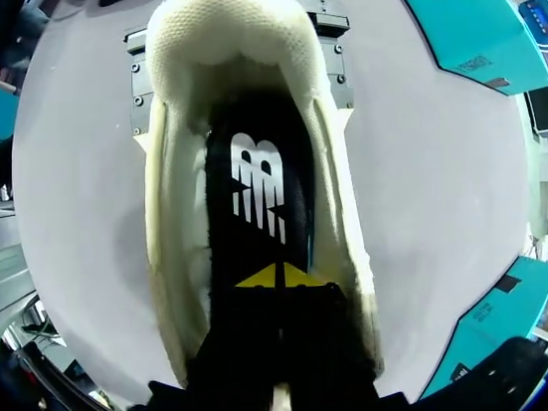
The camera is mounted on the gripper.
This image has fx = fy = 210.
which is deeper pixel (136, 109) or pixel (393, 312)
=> Pixel (393, 312).
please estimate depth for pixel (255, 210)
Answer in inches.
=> 4.4 inches.
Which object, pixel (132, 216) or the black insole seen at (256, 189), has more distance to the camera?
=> Pixel (132, 216).
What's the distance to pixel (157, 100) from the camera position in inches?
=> 2.3 inches.
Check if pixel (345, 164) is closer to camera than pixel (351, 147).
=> Yes.
